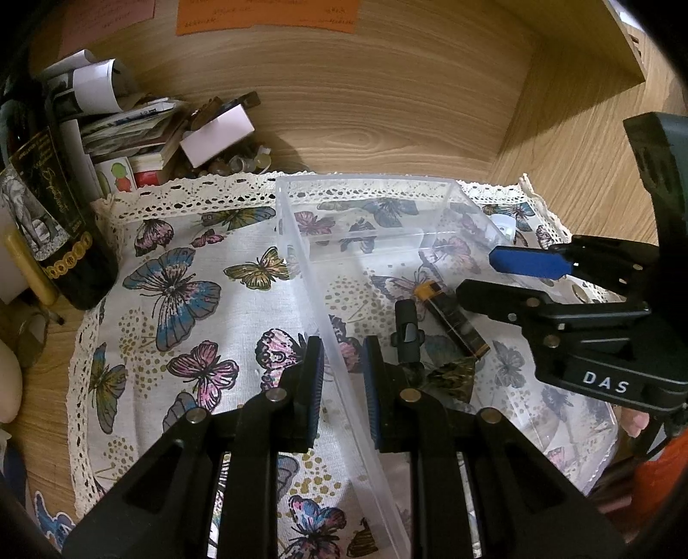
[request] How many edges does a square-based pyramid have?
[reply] Eight edges
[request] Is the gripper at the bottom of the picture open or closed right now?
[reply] The gripper is open, with a visible gap between its two black fingers.
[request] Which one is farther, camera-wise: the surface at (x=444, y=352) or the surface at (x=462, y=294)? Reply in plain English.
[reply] I'd go with the surface at (x=444, y=352).
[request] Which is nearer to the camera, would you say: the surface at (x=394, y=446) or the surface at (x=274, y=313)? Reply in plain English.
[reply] The surface at (x=394, y=446) is nearer.
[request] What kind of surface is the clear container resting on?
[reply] It rests on a white cloth with a lace border and a colourful butterfly print.
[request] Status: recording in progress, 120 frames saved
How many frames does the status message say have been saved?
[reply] The status message says 120 frames have been saved.
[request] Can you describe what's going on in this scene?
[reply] A black gripper reaches over a clear plastic bin that holds a few small dark items, while another black gripper marked DAS comes in from the right with a blue piece on one finger. The bin sits on a lace-edged butterfly cloth against a wooden backdrop. A dark bottle and a pile of papers and other odds and ends are off to the left.
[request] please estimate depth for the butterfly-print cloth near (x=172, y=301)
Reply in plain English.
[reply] The butterfly-print cloth near (x=172, y=301) sits about 17.4 cm away.
